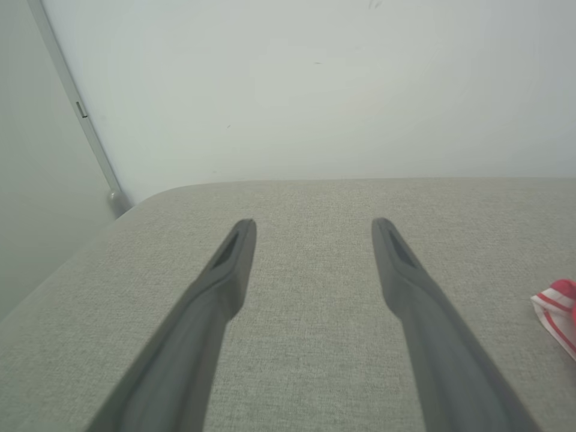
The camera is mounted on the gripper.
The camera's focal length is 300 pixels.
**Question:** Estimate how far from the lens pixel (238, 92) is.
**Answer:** 64.8 cm

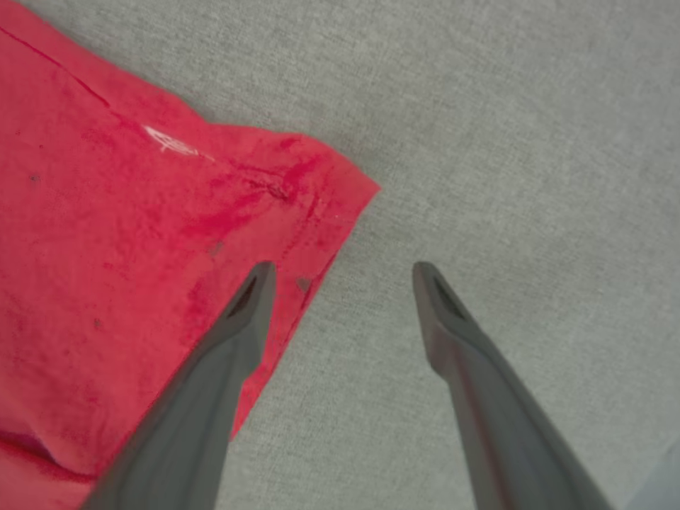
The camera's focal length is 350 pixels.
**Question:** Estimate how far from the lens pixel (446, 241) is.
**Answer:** 15.6 cm

